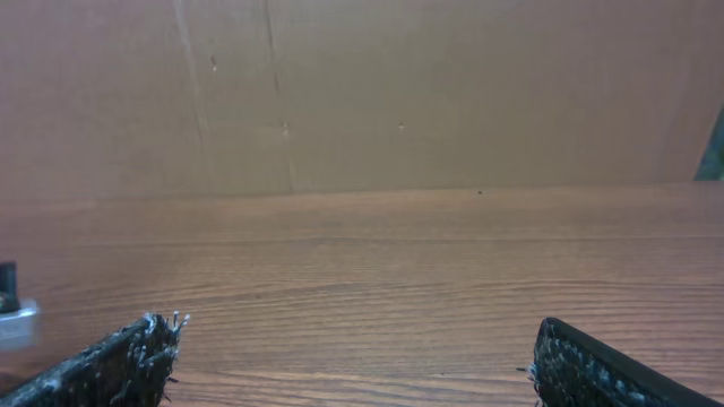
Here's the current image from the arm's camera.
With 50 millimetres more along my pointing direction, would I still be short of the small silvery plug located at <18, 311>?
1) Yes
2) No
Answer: 1)
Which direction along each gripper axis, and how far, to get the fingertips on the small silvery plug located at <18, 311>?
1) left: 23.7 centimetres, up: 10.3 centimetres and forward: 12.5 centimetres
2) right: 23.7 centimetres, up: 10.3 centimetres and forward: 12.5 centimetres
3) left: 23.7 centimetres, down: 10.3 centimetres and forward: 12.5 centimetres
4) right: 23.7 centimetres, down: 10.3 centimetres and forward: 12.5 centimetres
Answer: 3)
